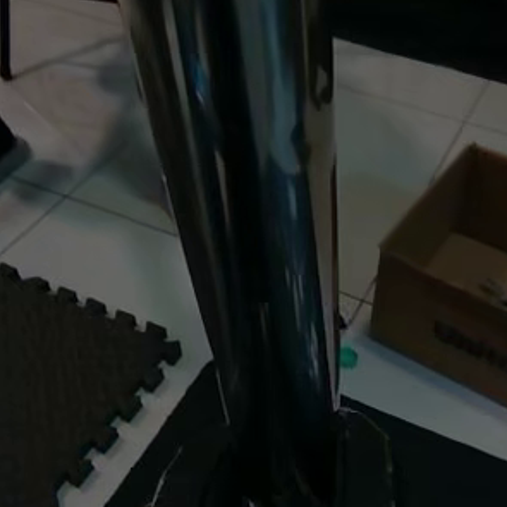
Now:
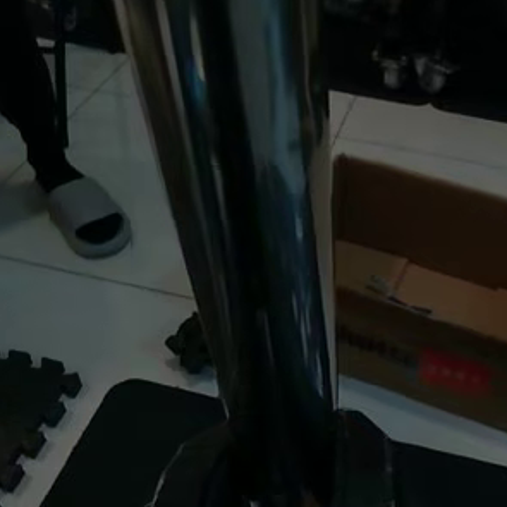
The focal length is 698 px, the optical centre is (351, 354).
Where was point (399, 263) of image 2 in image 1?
out of view
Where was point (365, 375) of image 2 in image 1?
[471, 383]
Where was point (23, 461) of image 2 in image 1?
[118, 424]
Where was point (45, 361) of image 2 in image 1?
[149, 325]
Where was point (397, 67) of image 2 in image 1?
out of view
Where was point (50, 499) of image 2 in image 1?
[140, 466]
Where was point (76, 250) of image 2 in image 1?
hidden
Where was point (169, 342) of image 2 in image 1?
hidden
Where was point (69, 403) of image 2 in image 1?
[168, 370]
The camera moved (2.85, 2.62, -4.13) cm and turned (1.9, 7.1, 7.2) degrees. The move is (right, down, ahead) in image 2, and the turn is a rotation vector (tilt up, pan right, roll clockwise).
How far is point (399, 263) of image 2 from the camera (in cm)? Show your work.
Match in image 1: out of view, so can't triangulate
Estimated depth ≈ 120.4 cm
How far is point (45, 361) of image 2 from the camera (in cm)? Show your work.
Match in image 1: (149, 325)
Lens distortion: small
Corrected for the turn = (149, 325) rotated by (-1.9, -7.1, -7.2) degrees = (51, 380)
Disparity in y = 380 - 361 = 19 px
Pixels from centre = 380 - 354 = 26 px
Depth = (focal length × move down - pixels from centre × move ahead) / disparity = (698 × 2.62 - 26 × (-4.13)) / 19 = (1828.76 - (-107.38)) / 19 = 1936.14 / 19 = 101.9 cm
